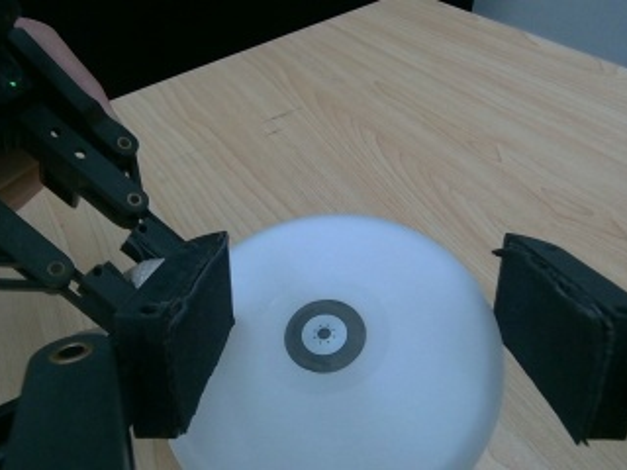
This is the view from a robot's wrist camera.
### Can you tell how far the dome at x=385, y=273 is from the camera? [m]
about 0.11 m

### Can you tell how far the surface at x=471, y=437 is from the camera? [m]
about 0.09 m

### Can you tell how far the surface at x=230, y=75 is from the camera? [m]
about 0.46 m

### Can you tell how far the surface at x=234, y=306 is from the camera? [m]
about 0.10 m

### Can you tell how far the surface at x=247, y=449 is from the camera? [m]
about 0.09 m

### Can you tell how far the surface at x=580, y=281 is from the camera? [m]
about 0.07 m

